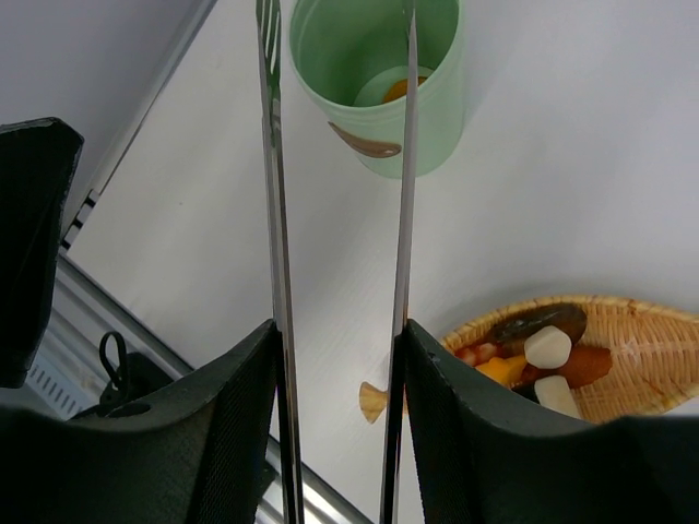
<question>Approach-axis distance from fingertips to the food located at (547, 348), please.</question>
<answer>73 millimetres ahead.</answer>
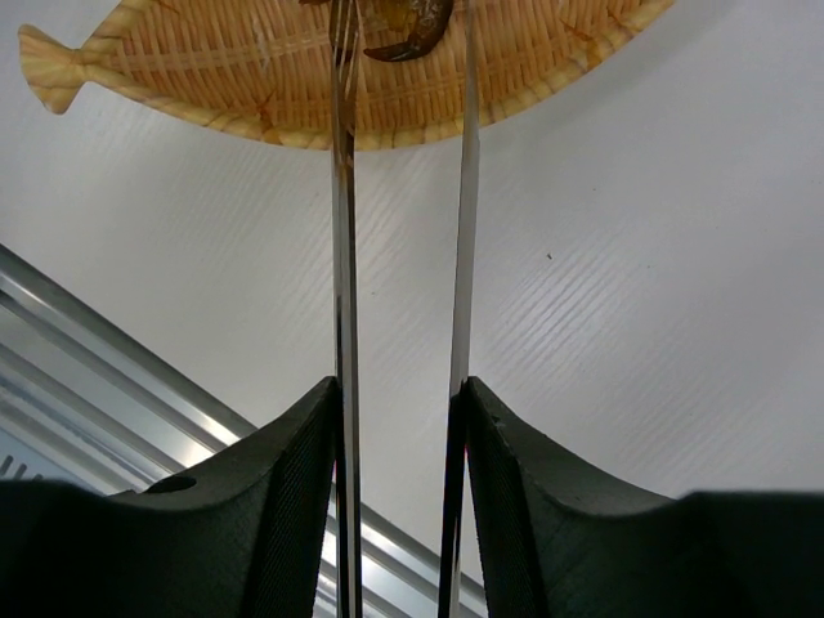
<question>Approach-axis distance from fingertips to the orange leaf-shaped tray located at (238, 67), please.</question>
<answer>136 millimetres ahead.</answer>
